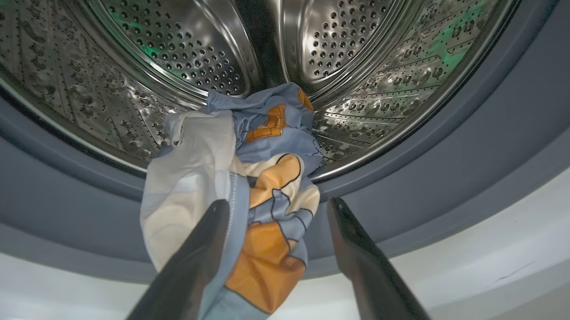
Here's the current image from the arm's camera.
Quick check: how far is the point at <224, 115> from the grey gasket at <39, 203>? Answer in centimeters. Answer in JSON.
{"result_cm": 15.3}
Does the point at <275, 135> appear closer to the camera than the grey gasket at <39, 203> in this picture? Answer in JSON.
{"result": false}
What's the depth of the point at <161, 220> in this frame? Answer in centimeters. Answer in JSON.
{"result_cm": 14.6}
